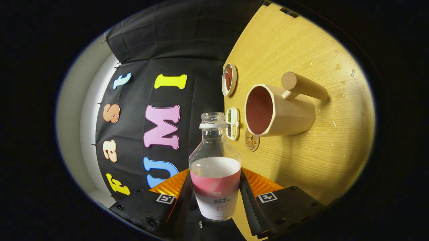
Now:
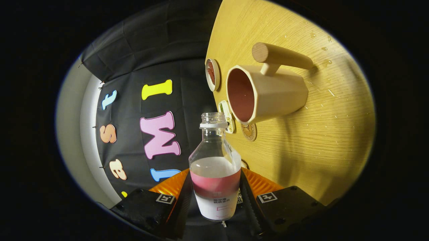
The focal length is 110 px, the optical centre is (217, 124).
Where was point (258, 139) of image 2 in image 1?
[259, 151]
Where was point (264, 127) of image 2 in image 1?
[267, 141]
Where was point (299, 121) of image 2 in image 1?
[300, 142]
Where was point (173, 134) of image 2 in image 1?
[176, 128]
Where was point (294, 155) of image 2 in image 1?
[287, 170]
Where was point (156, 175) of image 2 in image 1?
[148, 164]
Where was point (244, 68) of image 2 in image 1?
[269, 89]
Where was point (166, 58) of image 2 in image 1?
[187, 52]
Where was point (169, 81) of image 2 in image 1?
[185, 76]
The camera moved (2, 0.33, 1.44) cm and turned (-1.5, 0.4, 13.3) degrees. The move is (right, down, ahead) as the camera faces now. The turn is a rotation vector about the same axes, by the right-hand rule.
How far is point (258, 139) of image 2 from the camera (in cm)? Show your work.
In image 1: (259, 151)
Lens distortion: too large to triangulate
Estimated depth ≈ 28.0 cm
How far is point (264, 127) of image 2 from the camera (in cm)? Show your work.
In image 1: (267, 141)
Lens distortion: small
With the camera's turn undone = (267, 141) rotated by (1.5, -0.4, -13.3) degrees = (268, 126)
Parallax in x = 268 − 264 = 4 px, too small to triangulate
Estimated depth ≈ 24.8 cm
